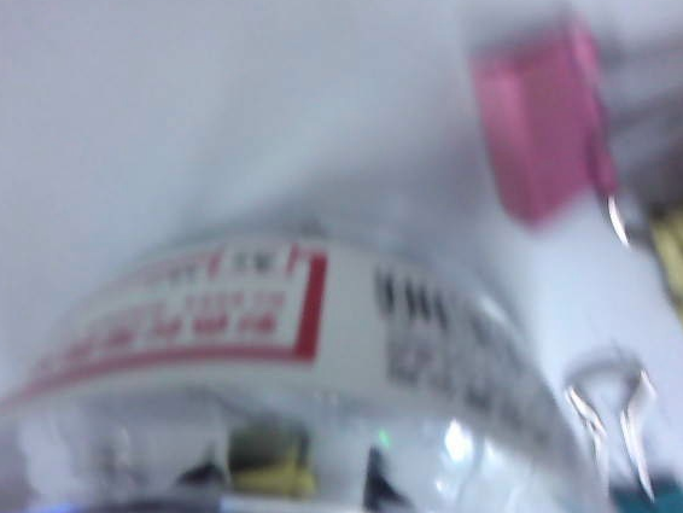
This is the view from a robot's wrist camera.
The z-distance from the camera to the pink clip @ (544, 117) is 8 cm.
Relative to the camera, point (41, 262) sits at a depth of 10 cm.
The camera is separated from point (340, 99) by 8 cm.
Point (41, 262) and the pink clip @ (544, 117) sit about 9 cm from each other.
The straight-line distance between point (1, 284) and point (54, 199) is 2 cm.
From the viewpoint of this photo, point (42, 308) is 10 cm away.
